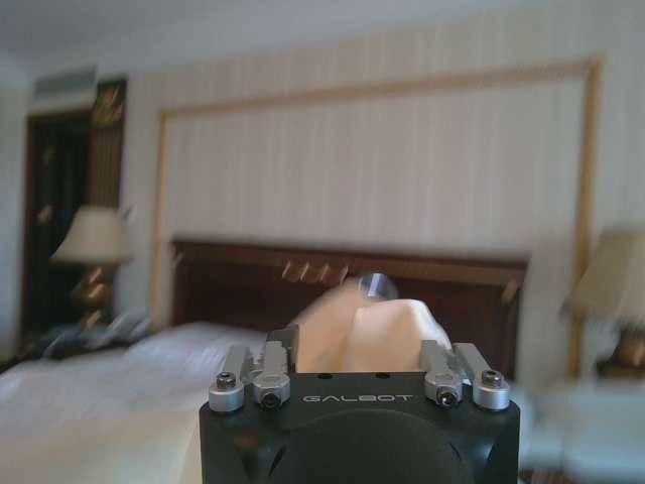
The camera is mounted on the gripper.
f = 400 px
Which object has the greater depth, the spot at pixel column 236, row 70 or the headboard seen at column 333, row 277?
The spot at pixel column 236, row 70.
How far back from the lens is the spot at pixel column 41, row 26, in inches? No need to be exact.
103 in.
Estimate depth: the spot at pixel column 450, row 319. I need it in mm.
1756 mm.
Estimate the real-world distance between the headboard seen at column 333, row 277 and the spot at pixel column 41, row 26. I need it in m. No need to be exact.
2.57 m.
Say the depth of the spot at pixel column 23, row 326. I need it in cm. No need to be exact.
320 cm.
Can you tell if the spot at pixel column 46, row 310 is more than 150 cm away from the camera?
Yes.
